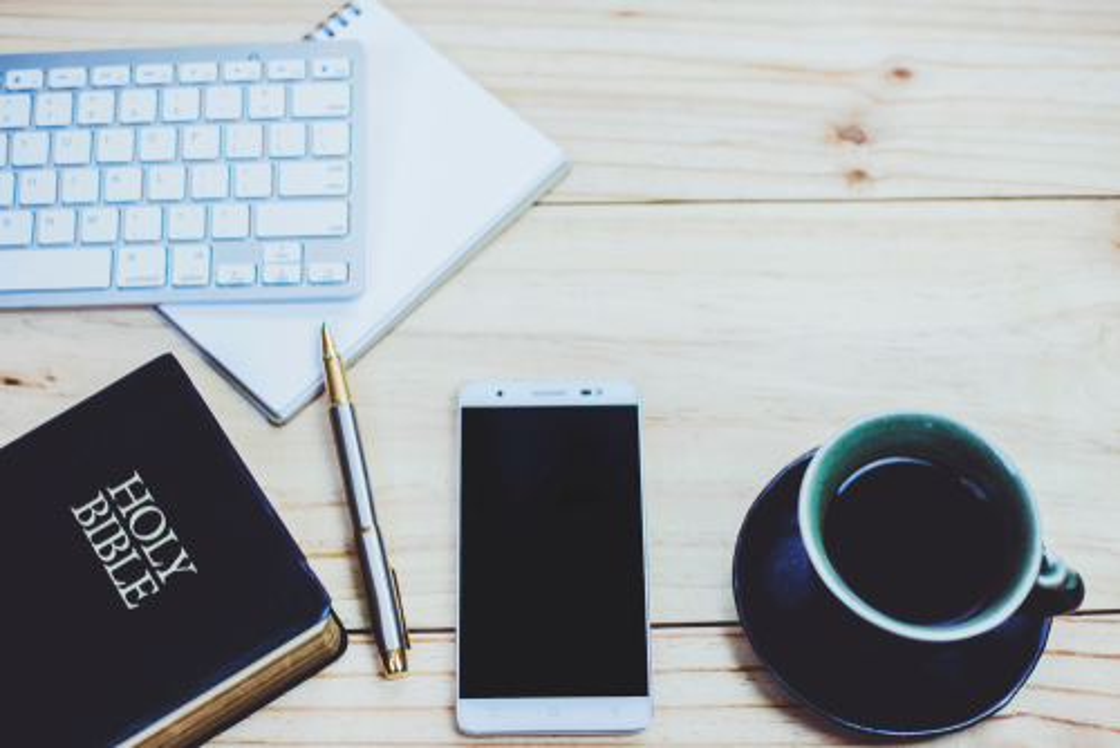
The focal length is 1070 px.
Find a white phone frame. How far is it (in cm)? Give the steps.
Pixel: (567, 706)
Edges: (549, 379), (558, 733)
Span in the image = sqrt((558 - 549)**2 + (733 - 379)**2) = 354 px
Real span ~ 14.8 cm
Distance = focal length * real span / span in the image = 1070 * 14.8 / 354 = 44.7 cm
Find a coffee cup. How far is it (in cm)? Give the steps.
Pixel: (928, 529)
Edges: (809, 464), (1071, 610)
Span in the image = sqrt((1071 - 809)**2 + (610 - 464)**2) = 300 px
Real span ~ 11.4 cm
Distance = focal length * real span / span in the image = 1070 * 11.4 / 300 = 40.7 cm
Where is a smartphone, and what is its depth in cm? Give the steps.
Pixel: (554, 558)
Edges: (554, 379), (554, 733)
Span in the image = 733 - 379 = 354 px
Real span ~ 15.3 cm
Distance = focal length * real span / span in the image = 1070 * 15.3 / 354 = 46.2 cm
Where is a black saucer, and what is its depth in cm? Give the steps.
Pixel: (859, 648)
Edges: (735, 565), (993, 713)
Span in the image = sqrt((993 - 735)**2 + (713 - 565)**2) = 297 px
Real span ~ 11.9 cm
Distance = focal length * real span / span in the image = 1070 * 11.9 / 297 = 42.9 cm
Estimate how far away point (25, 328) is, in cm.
50.2
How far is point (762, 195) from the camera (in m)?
0.514
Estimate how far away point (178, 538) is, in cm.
44.2
